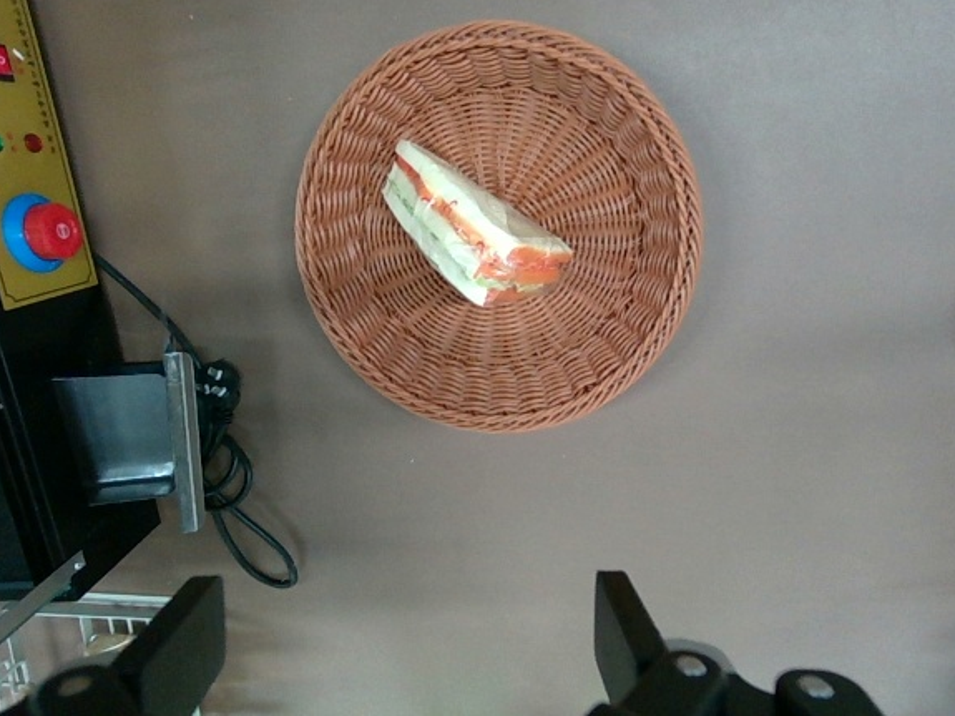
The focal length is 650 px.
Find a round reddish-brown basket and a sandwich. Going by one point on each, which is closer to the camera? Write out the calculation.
Round reddish-brown basket: pixel (630, 336), depth ≈ 48.6 cm
Sandwich: pixel (467, 225), depth ≈ 41.7 cm
Depths: 41.7 < 48.6
Answer: sandwich
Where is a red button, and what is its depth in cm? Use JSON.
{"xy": [32, 225], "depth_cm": 47.1}
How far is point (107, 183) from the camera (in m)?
0.53
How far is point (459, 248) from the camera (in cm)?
41.9
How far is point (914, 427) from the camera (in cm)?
52.9
